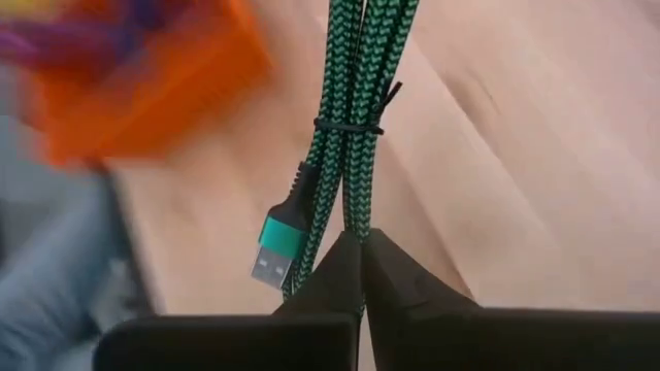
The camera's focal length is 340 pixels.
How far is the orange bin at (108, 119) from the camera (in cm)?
20.6
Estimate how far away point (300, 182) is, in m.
0.104
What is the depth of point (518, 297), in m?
0.159
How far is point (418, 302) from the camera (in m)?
0.062
